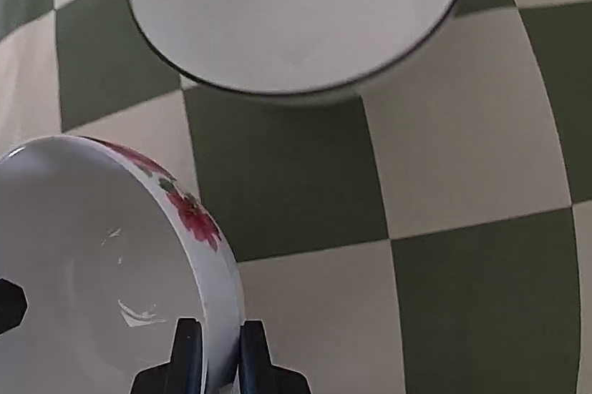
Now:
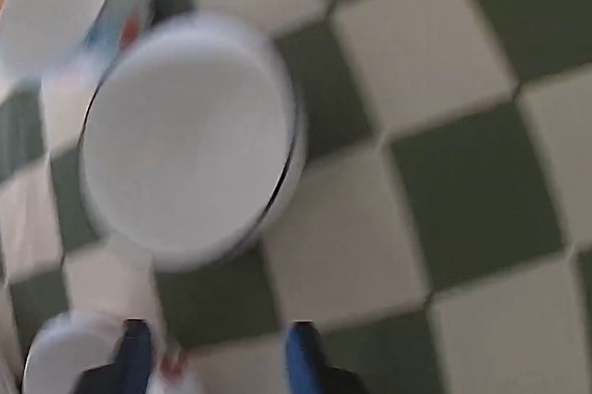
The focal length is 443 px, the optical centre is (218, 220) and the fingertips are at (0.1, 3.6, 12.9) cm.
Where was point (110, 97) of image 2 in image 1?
out of view
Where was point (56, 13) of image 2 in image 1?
out of view
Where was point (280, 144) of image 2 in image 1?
out of view
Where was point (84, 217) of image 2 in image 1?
[100, 77]
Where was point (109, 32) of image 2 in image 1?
out of view
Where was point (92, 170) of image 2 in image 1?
out of view
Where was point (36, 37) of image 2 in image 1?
out of view
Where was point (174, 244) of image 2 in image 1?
[246, 80]
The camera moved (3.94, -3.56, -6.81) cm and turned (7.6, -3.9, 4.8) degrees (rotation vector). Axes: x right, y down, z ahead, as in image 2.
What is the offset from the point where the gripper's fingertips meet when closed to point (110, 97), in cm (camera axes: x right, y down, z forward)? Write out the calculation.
In image 1: out of view, so can't triangulate
Depth by eye ≈ 21.2 cm
Right of the camera ≈ -5.4 cm
Down from the camera ≈ -6.2 cm
Offset = (right, down, depth) − fingertips = (-5.4, -6.2, 21.2) − (0.1, 3.6, 12.9) = (-5.5, -9.8, 8.3) cm
Between the fingers? no
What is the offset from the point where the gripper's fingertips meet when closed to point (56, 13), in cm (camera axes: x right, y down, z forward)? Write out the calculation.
In image 1: out of view, so can't triangulate
Depth by eye ≈ 24.4 cm
Right of the camera ≈ -10.2 cm
Down from the camera ≈ -13.1 cm
Offset = (right, down, depth) − fingertips = (-10.2, -13.1, 24.4) − (0.1, 3.6, 12.9) = (-10.3, -16.7, 11.5) cm
Between the fingers? no
